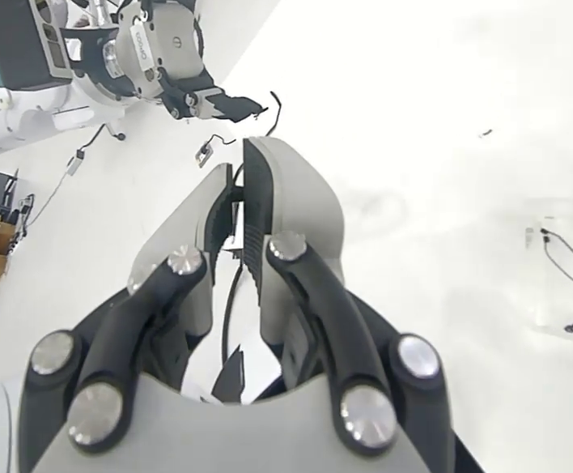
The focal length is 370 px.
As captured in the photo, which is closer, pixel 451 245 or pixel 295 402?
pixel 295 402

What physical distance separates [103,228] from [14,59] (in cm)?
261.7

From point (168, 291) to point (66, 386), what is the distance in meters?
0.024

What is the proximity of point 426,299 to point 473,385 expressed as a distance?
6.9 cm

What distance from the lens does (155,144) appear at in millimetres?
2282

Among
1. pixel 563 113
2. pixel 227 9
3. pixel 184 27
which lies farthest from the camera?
pixel 227 9

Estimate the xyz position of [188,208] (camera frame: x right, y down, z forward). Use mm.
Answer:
(-29, -9, 102)

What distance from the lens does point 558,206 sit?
12.69 inches

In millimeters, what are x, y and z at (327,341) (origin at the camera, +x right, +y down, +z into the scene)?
(7, 19, 76)

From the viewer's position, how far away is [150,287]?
0.081 meters

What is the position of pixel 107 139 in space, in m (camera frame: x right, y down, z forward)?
(-1.597, -0.855, 2.917)

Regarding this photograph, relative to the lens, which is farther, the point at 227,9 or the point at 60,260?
the point at 60,260

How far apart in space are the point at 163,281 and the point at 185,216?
23 mm

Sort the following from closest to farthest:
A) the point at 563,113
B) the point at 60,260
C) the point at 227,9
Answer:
the point at 563,113, the point at 227,9, the point at 60,260

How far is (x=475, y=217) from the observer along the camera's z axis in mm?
358

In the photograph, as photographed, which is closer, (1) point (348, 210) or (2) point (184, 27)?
(2) point (184, 27)

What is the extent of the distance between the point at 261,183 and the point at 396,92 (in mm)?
384

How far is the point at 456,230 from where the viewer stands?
36.8 centimetres

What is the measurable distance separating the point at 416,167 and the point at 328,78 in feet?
0.649

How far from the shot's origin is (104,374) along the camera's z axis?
0.217 feet

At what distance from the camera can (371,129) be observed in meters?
0.443

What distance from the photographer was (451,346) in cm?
35.7

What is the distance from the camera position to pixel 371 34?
468 millimetres
